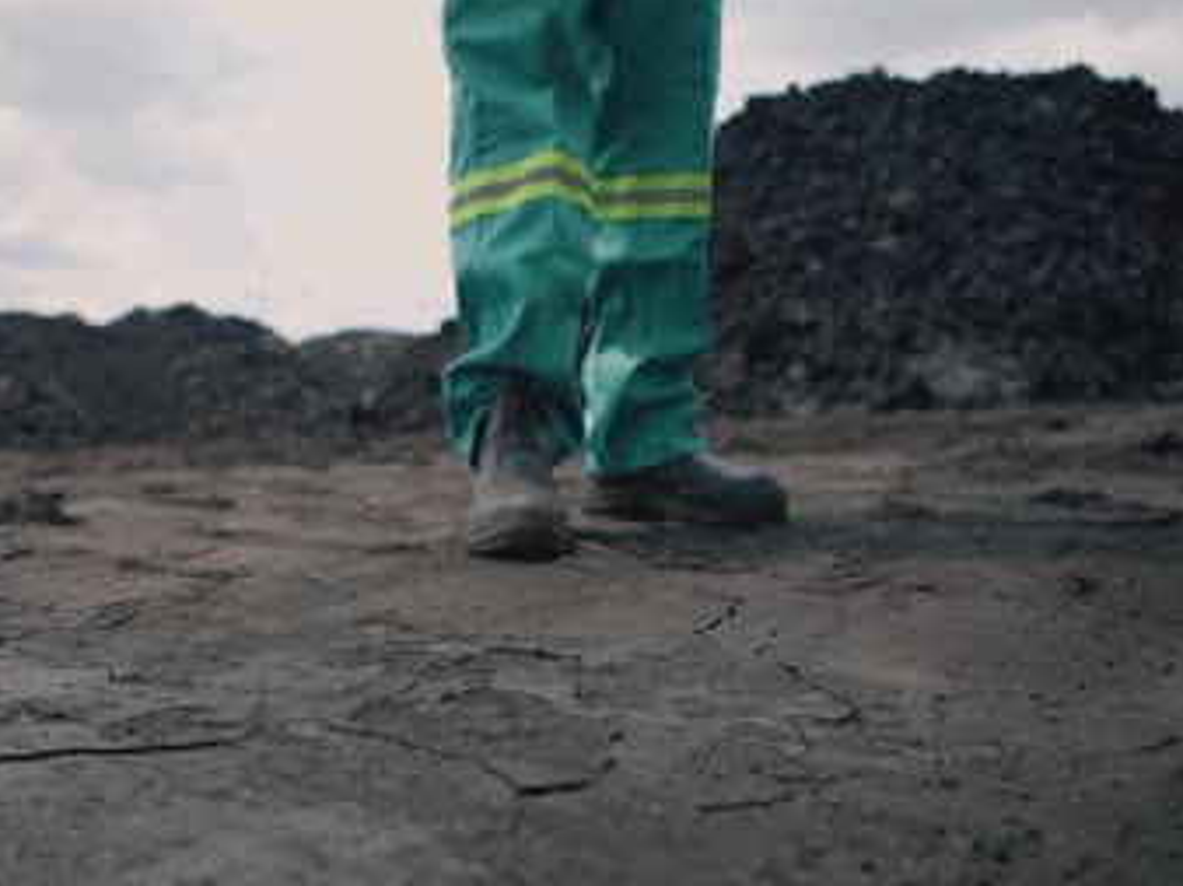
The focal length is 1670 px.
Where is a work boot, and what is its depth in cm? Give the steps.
Pixel: (691, 495)
Edge pixels: (586, 492), (785, 495)
Apparent span = sqrt((785 - 586)^2 + (495 - 492)^2) = 199 px
Actual span ≈ 25.3 cm
Distance = focal length * actual span / apparent span = 1670 * 25.3 / 199 = 212.3 cm
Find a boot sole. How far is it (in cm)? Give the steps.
Pixel: (673, 509)
Edge pixels: (582, 499), (785, 520)
Apparent span = sqrt((785 - 582)^2 + (520 - 499)^2) = 204 px
Actual span ≈ 26.7 cm
Distance = focal length * actual span / apparent span = 1670 * 26.7 / 204 = 218.6 cm
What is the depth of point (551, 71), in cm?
194.8
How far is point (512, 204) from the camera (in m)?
1.928
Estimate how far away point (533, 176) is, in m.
1.913
